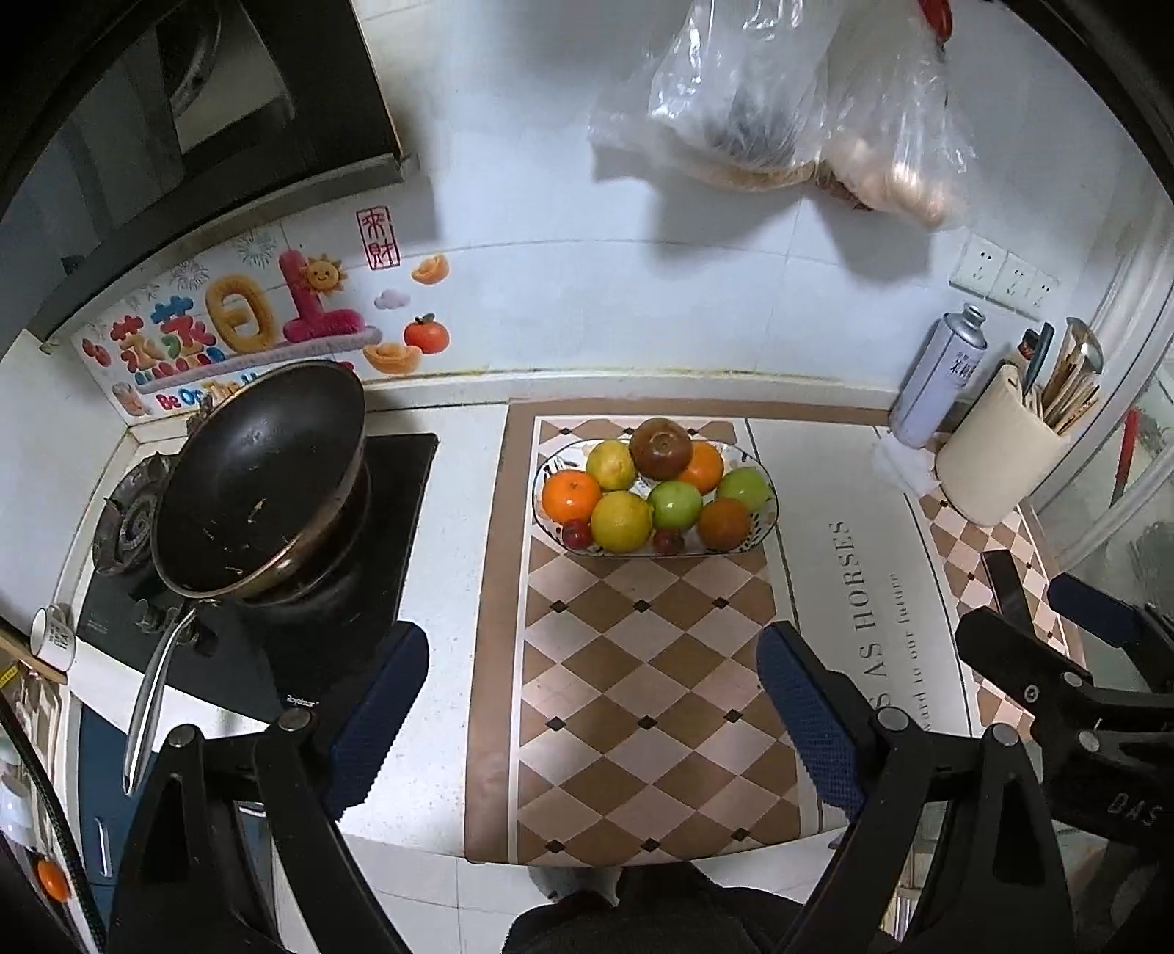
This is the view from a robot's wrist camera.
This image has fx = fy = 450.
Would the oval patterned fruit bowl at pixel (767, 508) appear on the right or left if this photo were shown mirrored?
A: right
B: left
B
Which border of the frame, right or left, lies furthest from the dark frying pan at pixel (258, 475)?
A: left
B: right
B
